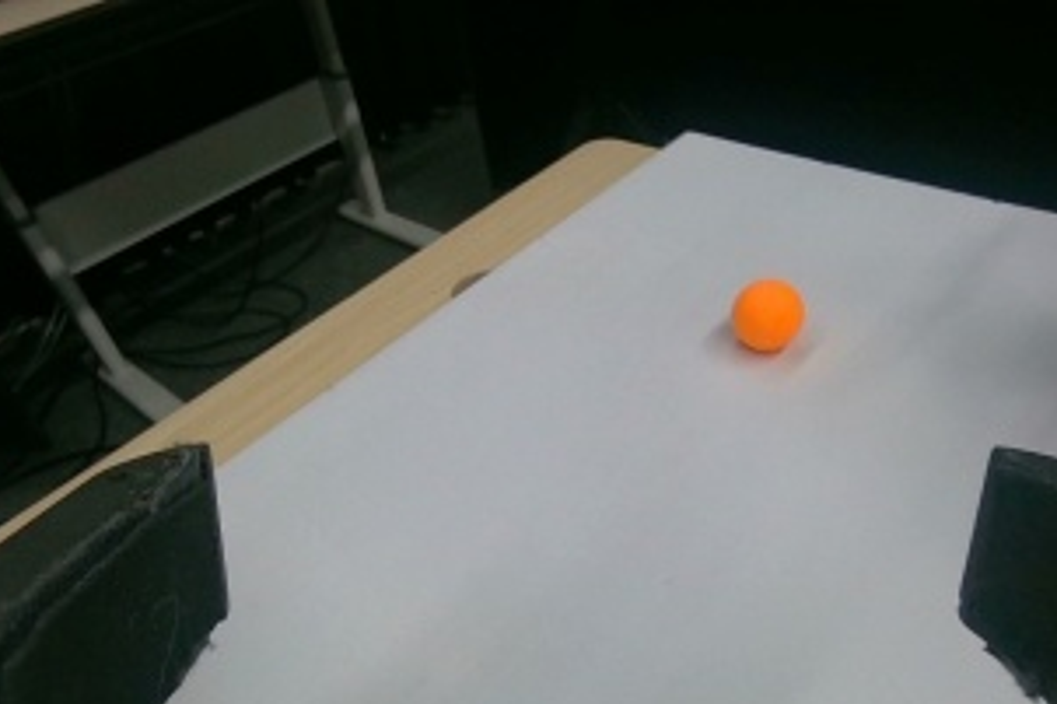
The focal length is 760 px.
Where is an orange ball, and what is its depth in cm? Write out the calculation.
Pixel: (768, 302)
Endpoints: (768, 281), (768, 352)
Apparent size = 352 − 281 = 71 px
Actual size ≈ 3.9 cm
Distance = focal length × actual size ÷ apparent size = 760 × 3.9 ÷ 71 = 41.7 cm
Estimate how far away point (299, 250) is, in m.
1.94
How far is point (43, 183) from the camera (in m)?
1.52
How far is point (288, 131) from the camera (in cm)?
177.8
